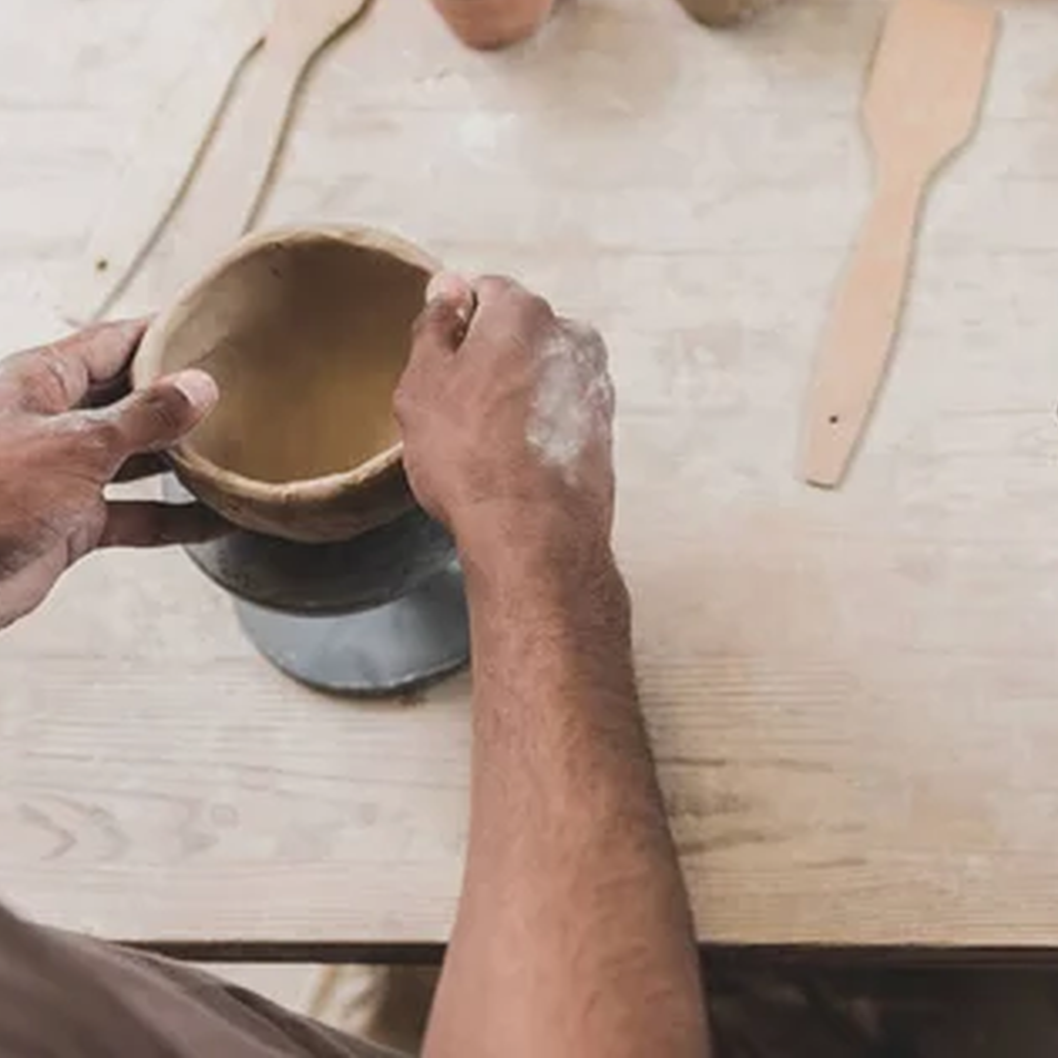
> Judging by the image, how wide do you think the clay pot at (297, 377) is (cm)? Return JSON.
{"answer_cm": 13}
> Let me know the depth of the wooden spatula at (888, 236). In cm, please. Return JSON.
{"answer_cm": 125}
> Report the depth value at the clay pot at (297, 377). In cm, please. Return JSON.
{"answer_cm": 115}
